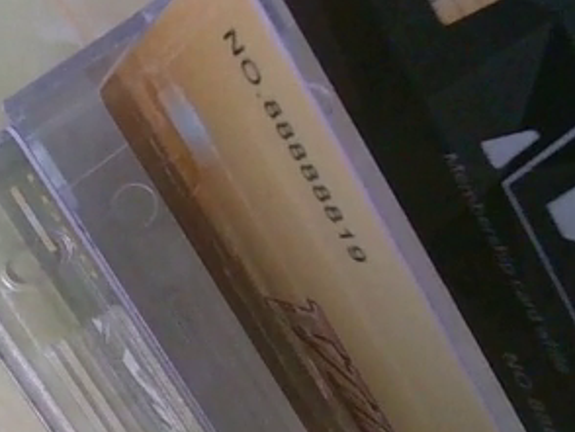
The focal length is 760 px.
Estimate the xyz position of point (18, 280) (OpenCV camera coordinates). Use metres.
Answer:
(-0.050, 0.012, 0.135)

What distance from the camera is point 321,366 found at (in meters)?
0.10

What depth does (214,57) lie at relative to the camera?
0.249 feet

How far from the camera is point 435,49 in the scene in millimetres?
77

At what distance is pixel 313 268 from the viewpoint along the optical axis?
0.08 m

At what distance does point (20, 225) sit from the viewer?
0.442 ft

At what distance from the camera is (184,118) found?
0.298 ft

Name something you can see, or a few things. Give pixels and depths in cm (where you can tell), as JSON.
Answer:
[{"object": "gold card", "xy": [333, 321], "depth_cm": 8.8}, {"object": "clear box", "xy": [69, 331]}]

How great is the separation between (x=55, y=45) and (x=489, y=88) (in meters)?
0.09

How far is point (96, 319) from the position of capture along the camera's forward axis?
13.9 cm

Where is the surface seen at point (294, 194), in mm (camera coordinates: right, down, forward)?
(0, -2, 78)

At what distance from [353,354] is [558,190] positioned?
0.03 metres

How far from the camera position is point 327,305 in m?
0.09

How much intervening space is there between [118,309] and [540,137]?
0.09 meters
